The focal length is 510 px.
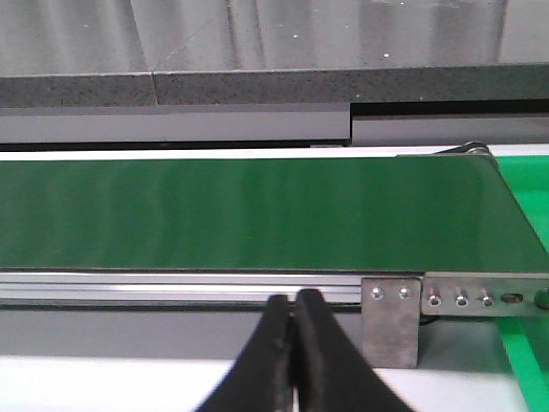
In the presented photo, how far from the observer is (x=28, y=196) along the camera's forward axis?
1.292 ft

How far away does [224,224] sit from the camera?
1.128 ft

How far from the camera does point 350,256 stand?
305mm

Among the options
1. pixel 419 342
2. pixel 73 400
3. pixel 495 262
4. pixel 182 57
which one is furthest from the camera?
pixel 182 57

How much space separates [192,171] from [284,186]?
0.080 m

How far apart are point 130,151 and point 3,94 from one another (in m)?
0.153

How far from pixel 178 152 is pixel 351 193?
1.003 feet

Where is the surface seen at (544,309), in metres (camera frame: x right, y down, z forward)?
(0.149, 0.057, 0.285)

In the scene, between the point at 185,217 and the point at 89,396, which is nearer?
the point at 89,396

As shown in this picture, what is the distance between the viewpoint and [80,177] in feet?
1.366

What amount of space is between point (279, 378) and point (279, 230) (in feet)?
0.834

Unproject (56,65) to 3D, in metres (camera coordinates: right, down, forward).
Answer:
(-0.262, -0.169, 0.627)

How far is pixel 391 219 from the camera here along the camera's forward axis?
336mm

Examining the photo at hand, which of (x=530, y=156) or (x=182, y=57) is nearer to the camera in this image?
(x=530, y=156)

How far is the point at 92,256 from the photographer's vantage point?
0.322m

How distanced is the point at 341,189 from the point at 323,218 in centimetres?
4.1

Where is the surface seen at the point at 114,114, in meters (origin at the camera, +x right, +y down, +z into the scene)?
(-0.188, -0.108, 0.615)

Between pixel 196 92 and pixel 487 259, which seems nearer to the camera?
pixel 487 259

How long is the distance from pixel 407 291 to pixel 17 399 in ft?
0.788

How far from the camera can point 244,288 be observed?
12.01 inches

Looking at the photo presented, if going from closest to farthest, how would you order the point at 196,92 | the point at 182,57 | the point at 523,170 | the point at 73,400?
the point at 73,400
the point at 523,170
the point at 196,92
the point at 182,57

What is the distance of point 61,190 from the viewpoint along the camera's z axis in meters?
0.399

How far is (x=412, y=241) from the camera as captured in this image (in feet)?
1.029
